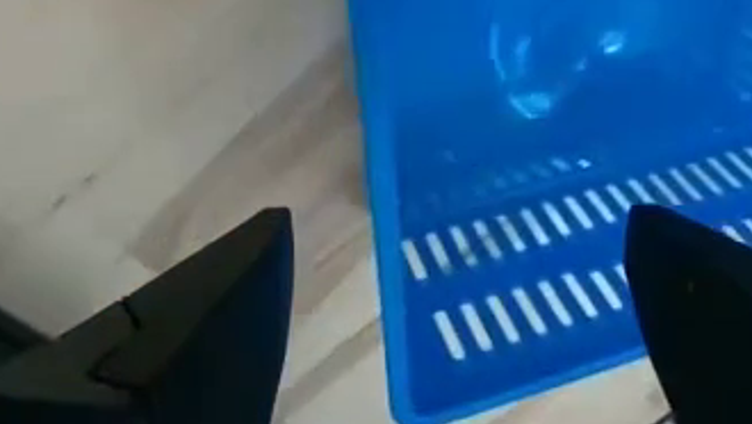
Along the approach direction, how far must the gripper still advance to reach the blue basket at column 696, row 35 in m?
0.12 m

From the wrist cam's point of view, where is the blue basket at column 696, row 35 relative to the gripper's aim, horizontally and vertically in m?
0.08 m right, 0.00 m up

